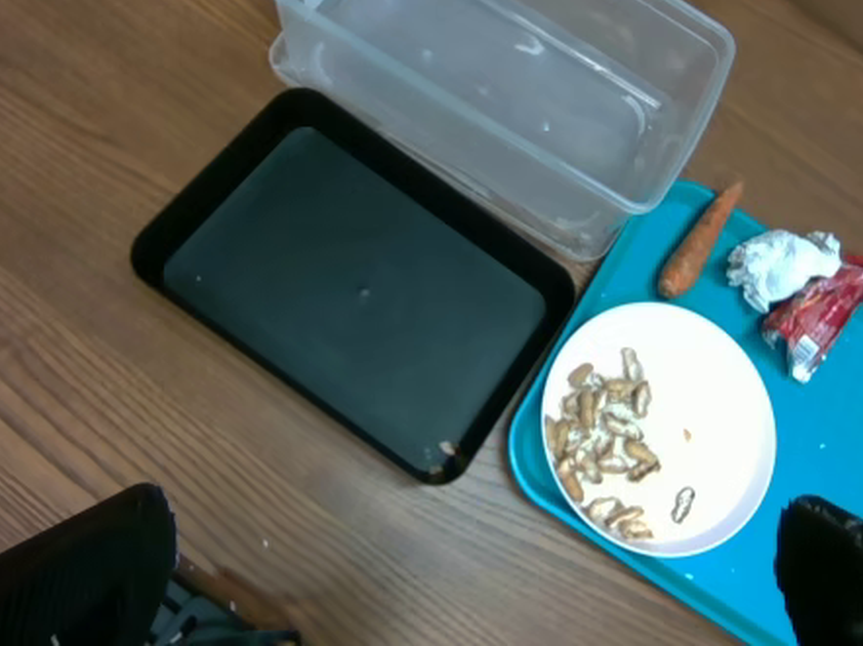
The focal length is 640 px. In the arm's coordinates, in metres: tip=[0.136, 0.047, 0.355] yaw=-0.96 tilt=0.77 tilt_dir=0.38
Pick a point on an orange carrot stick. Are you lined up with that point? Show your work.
Orange carrot stick: at (686, 262)
Spot straight below the gripper: (361, 493)
Offset right in the picture ≈ 0.246 m
Offset up in the picture ≈ 0.178 m
Picture right, in the arm's axes = (cos(yaw), sin(yaw)) = (cos(-0.96), sin(-0.96)) = (0.574, -0.819)
Picture up, in the arm's axes = (-sin(yaw), cos(yaw)) = (0.819, 0.574)
Move = offset right · picture right + offset up · picture up = 0.246 · (0.574, -0.819) + 0.178 · (0.819, 0.574) = (0.287, -0.099) m
Target = tip + move = (0.136, 0.047) + (0.287, -0.099) = (0.423, -0.052) m
Distance to move = √(0.287² + (-0.099)²) = 0.304 m
Lined up (within 0.02 m)? 0.304 ≥ 0.02, so no
